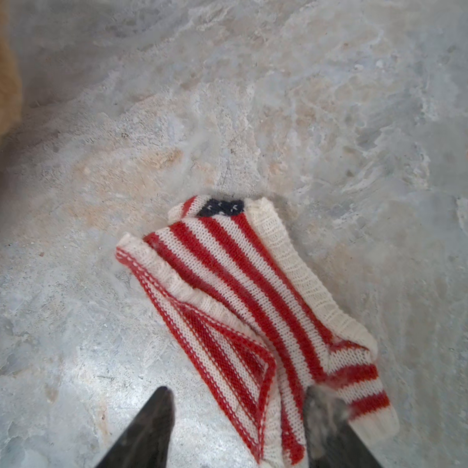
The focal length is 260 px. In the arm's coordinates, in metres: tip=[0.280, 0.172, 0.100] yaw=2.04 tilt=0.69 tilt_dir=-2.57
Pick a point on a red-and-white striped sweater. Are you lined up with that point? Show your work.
Red-and-white striped sweater: at (238, 291)
Where the gripper would land if lowered vertically: (241, 360)
Gap right in the image ≈ -0.002 m
Gap up in the image ≈ 0.043 m
Image right, in the arm's axes = (cos(yaw), sin(yaw)) = (cos(2.04), sin(2.04)) = (-0.452, 0.892)
Image up, in the arm's axes = (-sin(yaw), cos(yaw)) = (-0.892, -0.452)
Move = gap right × image right + gap up × image up = -0.002 × (-0.452, 0.892) + 0.043 × (-0.892, -0.452) = (-0.037, -0.021) m
Target = tip + move = (0.280, 0.172) + (-0.037, -0.021) = (0.243, 0.151) m
Length of the move = √((-0.037)² + (-0.021)²) = 0.043 m
Lined up (within 0.02 m)? 0.043 ≥ 0.02, so no
